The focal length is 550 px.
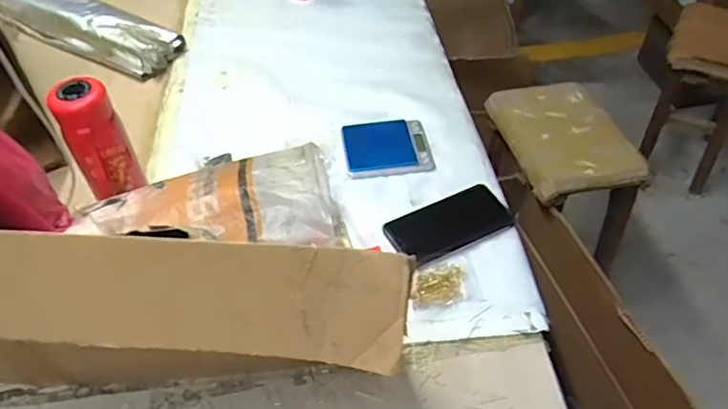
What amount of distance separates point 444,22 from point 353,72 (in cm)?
102.0

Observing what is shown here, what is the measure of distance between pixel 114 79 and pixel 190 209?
0.527 m

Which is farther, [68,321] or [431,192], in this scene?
[431,192]

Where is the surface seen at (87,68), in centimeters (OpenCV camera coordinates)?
(-51.3, -25.2, 102.7)

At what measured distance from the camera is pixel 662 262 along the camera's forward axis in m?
1.603

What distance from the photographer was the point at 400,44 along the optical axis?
1070mm

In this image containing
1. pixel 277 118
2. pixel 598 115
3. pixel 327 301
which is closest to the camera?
pixel 327 301

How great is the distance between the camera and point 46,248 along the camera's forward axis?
15.51 inches

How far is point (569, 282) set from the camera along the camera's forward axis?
44.38 inches

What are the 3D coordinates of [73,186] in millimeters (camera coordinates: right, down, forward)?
(-415, -25, 791)

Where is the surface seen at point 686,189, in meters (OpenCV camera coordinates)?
(1.214, -0.056, 2.086)

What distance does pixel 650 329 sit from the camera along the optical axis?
1621 millimetres

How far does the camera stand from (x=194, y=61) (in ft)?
3.339

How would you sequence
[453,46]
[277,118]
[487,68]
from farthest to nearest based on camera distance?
[453,46] → [487,68] → [277,118]

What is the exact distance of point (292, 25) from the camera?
3.682ft

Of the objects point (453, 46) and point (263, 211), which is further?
point (453, 46)

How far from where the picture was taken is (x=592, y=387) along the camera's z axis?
114.8 centimetres

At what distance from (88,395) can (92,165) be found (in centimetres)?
27.1

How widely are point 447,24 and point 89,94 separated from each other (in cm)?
146.0

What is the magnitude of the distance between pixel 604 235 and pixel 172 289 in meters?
1.220

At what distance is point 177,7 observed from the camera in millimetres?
1153

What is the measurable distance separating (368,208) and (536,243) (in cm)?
61.5
